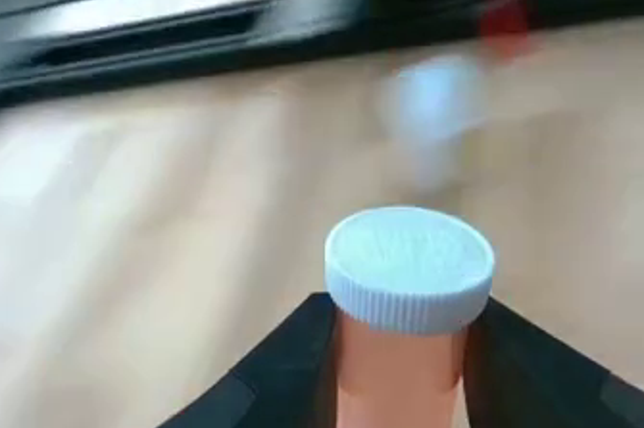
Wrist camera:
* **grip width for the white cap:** 25 mm
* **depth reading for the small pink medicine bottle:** 101 mm
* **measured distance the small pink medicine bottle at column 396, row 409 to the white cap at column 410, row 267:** 25 mm
